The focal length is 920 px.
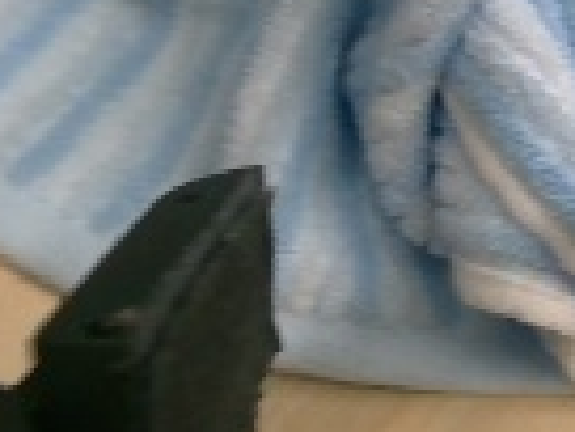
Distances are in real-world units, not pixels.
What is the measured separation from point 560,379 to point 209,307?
0.392 feet

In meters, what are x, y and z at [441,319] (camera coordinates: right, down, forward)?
(0.030, 0.020, 0.177)

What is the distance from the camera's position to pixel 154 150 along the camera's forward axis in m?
0.190

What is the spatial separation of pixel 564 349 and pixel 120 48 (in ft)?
0.358

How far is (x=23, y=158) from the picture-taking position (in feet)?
0.615

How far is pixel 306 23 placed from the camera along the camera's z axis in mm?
170

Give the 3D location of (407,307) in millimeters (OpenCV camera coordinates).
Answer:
(23, 17, 175)

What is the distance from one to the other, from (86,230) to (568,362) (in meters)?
0.094

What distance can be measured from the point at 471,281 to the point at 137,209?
2.72 inches

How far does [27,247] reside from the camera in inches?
7.18

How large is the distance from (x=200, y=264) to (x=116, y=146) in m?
0.111

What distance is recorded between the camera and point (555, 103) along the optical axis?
0.449 ft

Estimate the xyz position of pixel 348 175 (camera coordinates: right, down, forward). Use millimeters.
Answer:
(12, -8, 176)

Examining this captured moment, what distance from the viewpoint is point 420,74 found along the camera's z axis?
147 mm

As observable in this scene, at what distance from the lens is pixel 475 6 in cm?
14.1

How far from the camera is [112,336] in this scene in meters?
0.073

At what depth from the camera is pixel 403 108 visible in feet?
0.498
